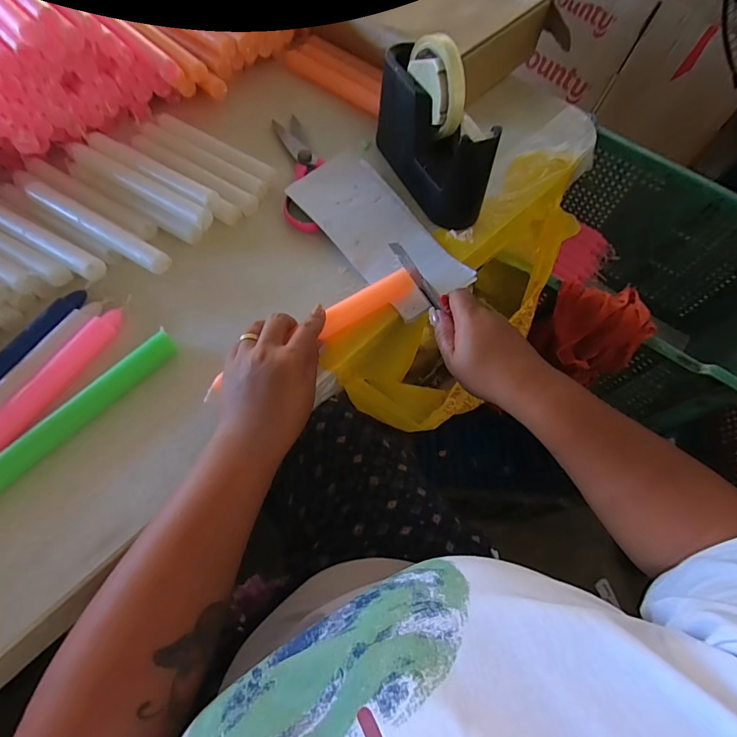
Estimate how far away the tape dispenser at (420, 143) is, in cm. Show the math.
Edge pixels: (395, 45), (465, 229)
Real size ≈ 20.8 cm
Apparent size = sqrt((465 - 395)^2 + (229 - 45)^2) = 197 px
Focal length ≈ 410 px
Depth = focal length * real size / apparent size = 410 * 20.8 / 197 = 43.3 cm
